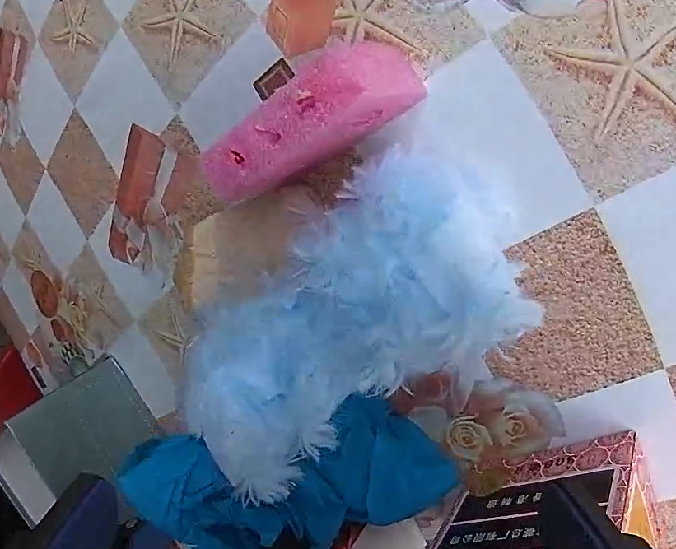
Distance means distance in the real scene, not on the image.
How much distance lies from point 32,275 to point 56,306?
40mm

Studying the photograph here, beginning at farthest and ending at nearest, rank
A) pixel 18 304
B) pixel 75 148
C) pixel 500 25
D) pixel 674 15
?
pixel 18 304, pixel 75 148, pixel 500 25, pixel 674 15

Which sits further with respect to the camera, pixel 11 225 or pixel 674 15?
pixel 11 225

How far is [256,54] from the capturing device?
189 mm

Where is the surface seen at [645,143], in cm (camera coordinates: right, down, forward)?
(9.3, -4.2, 13.0)

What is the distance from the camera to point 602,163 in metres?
0.14

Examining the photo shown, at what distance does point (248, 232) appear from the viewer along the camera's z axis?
0.641 ft

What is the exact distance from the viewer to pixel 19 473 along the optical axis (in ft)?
1.33

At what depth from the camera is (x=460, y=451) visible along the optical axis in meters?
0.21

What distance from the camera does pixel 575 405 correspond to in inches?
6.87

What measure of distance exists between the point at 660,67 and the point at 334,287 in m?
0.12

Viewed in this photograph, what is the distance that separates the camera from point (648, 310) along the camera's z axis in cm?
14.8

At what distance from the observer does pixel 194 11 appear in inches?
7.71

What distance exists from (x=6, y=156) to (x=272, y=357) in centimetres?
31.6

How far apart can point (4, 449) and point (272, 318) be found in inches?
16.76

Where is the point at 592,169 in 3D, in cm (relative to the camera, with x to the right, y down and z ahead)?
(7.9, -3.5, 14.3)

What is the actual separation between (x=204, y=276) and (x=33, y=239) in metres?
0.24

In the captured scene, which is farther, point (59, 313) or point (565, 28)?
point (59, 313)

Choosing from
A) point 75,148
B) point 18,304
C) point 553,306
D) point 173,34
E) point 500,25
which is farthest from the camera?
point 18,304

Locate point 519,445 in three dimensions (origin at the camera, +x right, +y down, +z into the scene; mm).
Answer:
(77, 70, 194)

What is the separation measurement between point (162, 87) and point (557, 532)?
0.769ft

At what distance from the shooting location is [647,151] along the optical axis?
0.13 m

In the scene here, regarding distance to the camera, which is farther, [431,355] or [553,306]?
[553,306]
